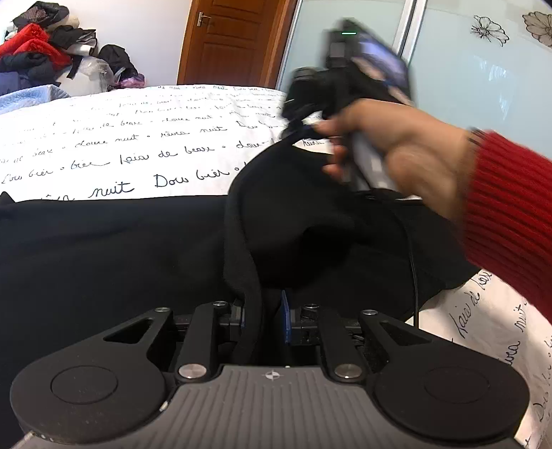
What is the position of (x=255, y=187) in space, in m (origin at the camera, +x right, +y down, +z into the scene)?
(-0.018, -0.034, 0.239)

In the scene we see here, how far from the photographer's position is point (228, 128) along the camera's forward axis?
402mm

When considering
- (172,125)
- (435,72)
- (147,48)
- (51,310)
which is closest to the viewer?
(51,310)

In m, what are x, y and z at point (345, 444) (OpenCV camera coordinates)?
(0.014, 0.043, 0.037)

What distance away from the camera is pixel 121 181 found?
0.779ft

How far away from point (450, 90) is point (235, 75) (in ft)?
7.03

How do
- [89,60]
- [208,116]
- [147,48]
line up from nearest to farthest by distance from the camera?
[208,116] < [89,60] < [147,48]

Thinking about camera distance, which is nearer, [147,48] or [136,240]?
[136,240]

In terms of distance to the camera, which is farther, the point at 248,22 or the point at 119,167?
the point at 248,22

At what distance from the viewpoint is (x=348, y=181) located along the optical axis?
0.740ft

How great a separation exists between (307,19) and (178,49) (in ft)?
4.62

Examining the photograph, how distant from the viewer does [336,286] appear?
0.18 m

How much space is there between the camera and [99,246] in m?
0.16

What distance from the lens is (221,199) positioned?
0.24 meters

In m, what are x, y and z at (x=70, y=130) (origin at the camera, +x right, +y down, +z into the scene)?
(-0.321, -0.152, 0.306)

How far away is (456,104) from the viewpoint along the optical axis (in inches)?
25.83

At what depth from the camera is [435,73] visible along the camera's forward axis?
0.69 m

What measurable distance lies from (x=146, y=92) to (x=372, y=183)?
0.58m

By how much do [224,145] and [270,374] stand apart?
0.33 metres

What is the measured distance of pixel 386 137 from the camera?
0.549 feet

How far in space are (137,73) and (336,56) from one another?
2211mm

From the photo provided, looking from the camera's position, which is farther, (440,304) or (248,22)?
(248,22)

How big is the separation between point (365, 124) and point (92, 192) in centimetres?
25.1
